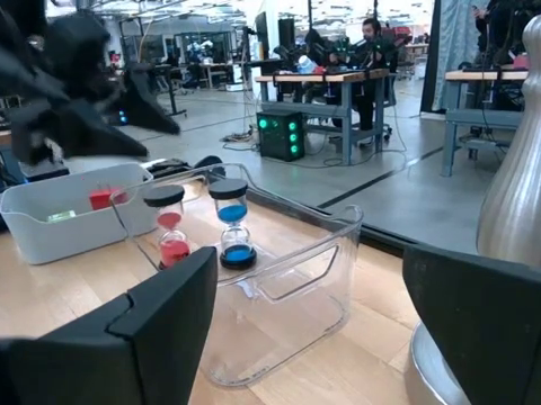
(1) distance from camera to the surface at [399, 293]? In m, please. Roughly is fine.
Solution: around 0.4 m
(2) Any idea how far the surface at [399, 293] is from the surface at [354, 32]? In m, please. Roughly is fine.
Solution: around 3.9 m
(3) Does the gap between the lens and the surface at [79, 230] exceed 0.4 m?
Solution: yep
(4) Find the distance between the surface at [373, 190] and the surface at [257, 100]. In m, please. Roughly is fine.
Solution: around 2.1 m
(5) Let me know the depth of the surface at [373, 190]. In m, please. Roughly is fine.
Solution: around 2.8 m
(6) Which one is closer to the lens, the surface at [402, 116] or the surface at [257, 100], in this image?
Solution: the surface at [257, 100]
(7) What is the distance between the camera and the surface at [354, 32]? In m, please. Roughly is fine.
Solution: around 3.7 m
